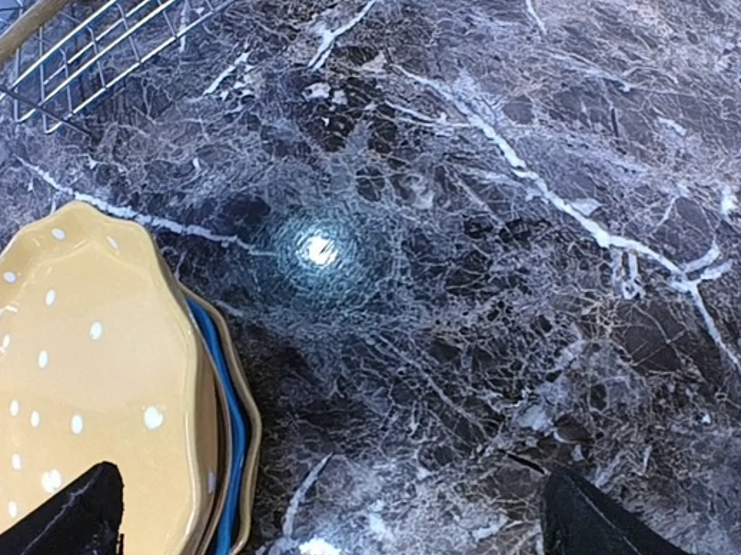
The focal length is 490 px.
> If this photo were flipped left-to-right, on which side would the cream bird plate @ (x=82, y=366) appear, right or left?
right
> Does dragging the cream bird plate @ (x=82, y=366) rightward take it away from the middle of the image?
no
